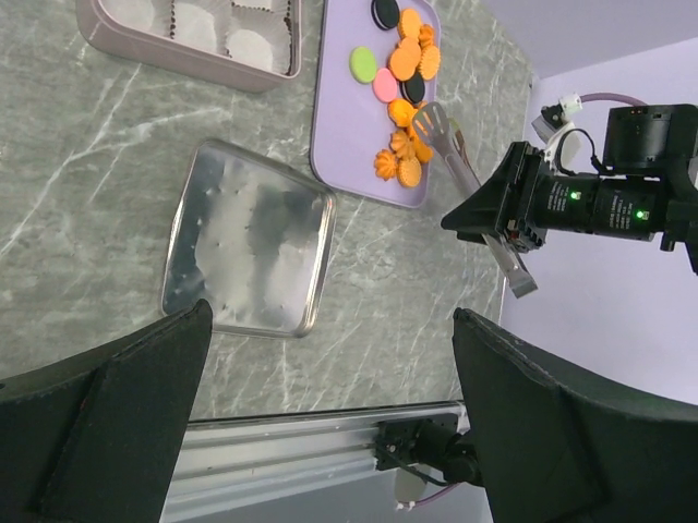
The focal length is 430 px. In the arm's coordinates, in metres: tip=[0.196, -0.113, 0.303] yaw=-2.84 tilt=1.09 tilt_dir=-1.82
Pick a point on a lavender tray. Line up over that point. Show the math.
Lavender tray: pixel (352, 128)
Going straight down, the gripper lands at: (97, 275)
Error right in the image ≈ 0.292 m
Error up in the image ≈ 0.181 m
Image right, in the arm's axes = (cos(yaw), sin(yaw)) = (cos(-2.84), sin(-2.84)) = (-0.955, -0.297)
Image up, in the arm's axes = (-sin(yaw), cos(yaw)) = (0.297, -0.955)
Move = error right × image right + error up × image up = 0.292 × (-0.955, -0.297) + 0.181 × (0.297, -0.955) = (-0.225, -0.260) m
Target = tip + move = (0.196, -0.113) + (-0.225, -0.260) = (-0.029, -0.373) m
Distance to move = √((-0.225)² + (-0.260)²) = 0.344 m
Lined up before moving (within 0.02 m)? 0.344 ≥ 0.02, so no
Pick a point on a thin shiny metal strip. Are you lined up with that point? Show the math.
Thin shiny metal strip: pixel (245, 462)
Going straight down, the gripper lands at: (97, 275)
Error right in the image ≈ 0.145 m
Error up in the image ≈ -0.211 m
Image right, in the arm's axes = (cos(yaw), sin(yaw)) = (cos(-2.84), sin(-2.84)) = (-0.955, -0.297)
Image up, in the arm's axes = (-sin(yaw), cos(yaw)) = (0.297, -0.955)
Move = error right × image right + error up × image up = 0.145 × (-0.955, -0.297) + (-0.211) × (0.297, -0.955) = (-0.201, 0.158) m
Target = tip + move = (0.196, -0.113) + (-0.201, 0.158) = (-0.005, 0.045) m
Distance to move = √((-0.201)² + 0.158²) = 0.256 m
Lined up (within 0.02 m)? 0.256 ≥ 0.02, so no
